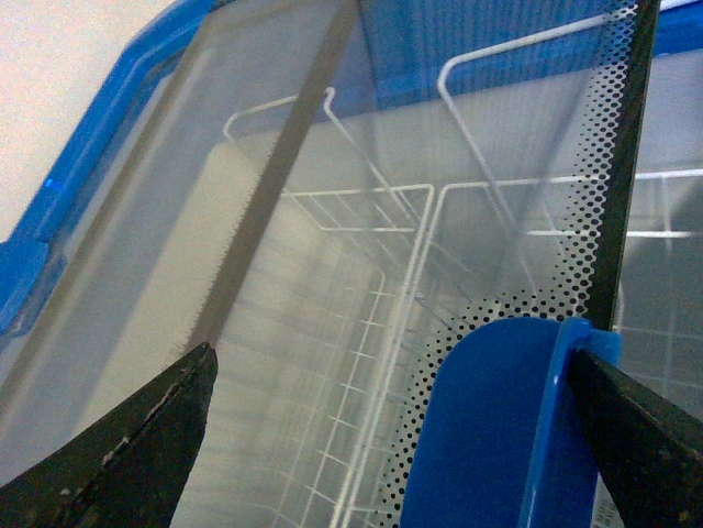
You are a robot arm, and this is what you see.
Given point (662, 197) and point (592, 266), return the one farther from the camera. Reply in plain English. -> That's point (662, 197).
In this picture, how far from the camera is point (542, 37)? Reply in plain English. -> Depth: 23.1 cm.
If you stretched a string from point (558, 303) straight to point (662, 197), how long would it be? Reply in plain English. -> About 23.1 cm, straight-line.
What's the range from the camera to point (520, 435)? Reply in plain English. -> The depth is 9.2 cm.
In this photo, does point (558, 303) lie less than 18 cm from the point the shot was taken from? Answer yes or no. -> yes
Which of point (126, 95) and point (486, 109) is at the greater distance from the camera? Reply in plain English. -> It would be point (126, 95).
